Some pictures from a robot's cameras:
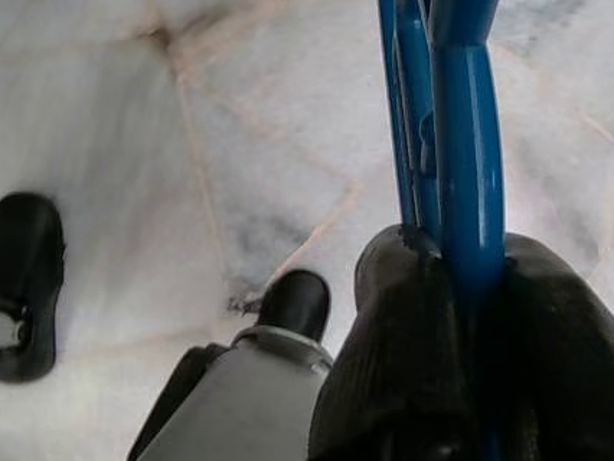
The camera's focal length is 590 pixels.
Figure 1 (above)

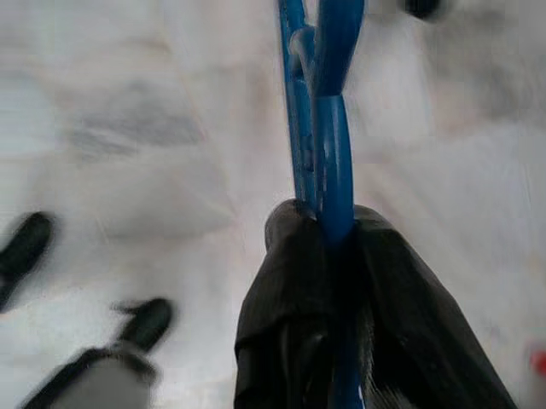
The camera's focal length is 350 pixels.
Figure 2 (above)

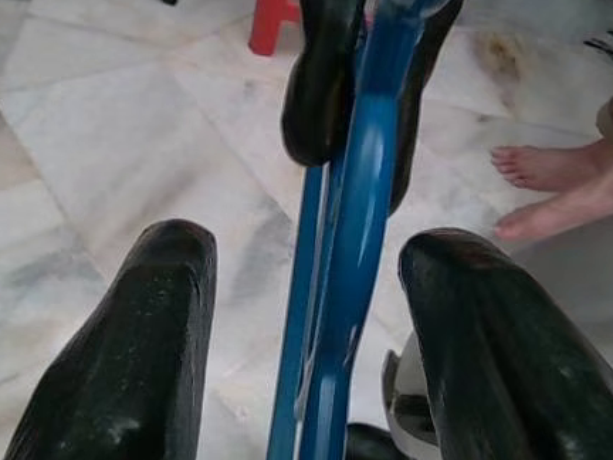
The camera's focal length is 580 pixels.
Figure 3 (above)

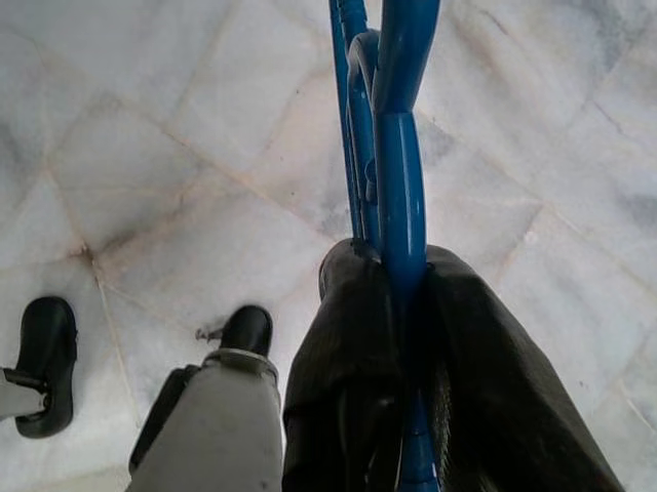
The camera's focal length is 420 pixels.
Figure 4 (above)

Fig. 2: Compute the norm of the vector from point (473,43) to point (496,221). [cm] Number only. 43.2
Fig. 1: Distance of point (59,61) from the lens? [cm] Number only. 64.5
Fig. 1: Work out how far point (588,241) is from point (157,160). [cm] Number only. 49.3
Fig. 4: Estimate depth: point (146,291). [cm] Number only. 61.5
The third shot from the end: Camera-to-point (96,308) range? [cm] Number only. 60.9
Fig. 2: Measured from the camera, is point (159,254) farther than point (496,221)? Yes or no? no
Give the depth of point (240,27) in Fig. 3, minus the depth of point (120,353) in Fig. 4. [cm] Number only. 60.9
